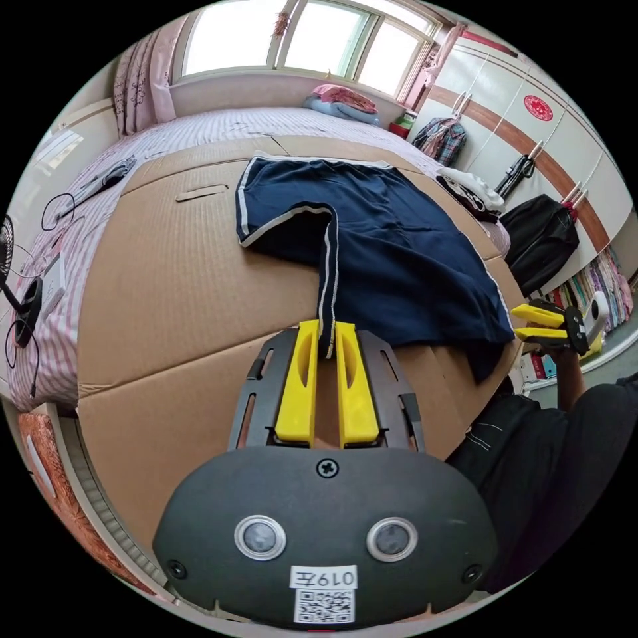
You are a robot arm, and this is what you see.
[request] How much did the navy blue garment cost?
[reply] The photo can't show what the garment cost.
[request] Is the cardboard sheet at pixel (179,280) more remote from the camera than pixel (165,413)? Reply YES or NO.
[reply] YES.
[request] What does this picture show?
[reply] A gripper with yellow fingers is at the edge of a navy garment with white trim, laid on cardboard over a striped bed in a bedroom.
[request] how far is pixel (384,176) from pixel (288,302) in real life
(Unit: metres) Round it.
[reply] As the crow flies, pixel (288,302) to pixel (384,176) is 0.52 m.
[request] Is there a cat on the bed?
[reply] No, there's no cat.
